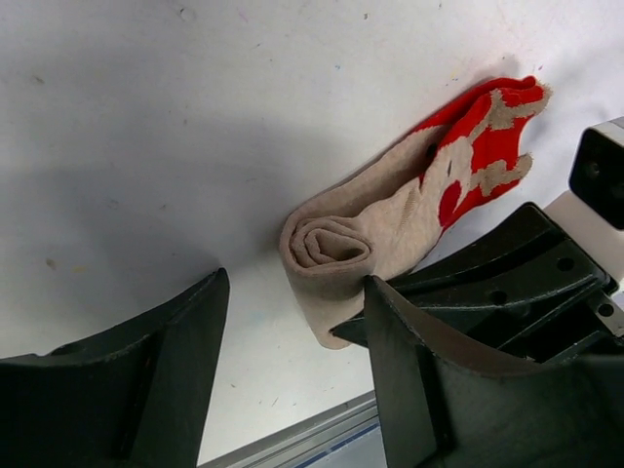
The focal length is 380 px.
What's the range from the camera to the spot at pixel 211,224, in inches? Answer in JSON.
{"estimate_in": 5.3}
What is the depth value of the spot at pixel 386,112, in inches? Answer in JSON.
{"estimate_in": 6.1}
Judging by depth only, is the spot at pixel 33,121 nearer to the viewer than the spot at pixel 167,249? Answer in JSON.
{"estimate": true}
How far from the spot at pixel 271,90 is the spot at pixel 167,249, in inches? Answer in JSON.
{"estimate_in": 2.5}
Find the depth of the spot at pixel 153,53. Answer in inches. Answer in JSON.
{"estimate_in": 3.7}
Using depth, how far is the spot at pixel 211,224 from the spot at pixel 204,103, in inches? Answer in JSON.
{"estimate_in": 1.7}
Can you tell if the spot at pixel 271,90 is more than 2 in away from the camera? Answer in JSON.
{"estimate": true}
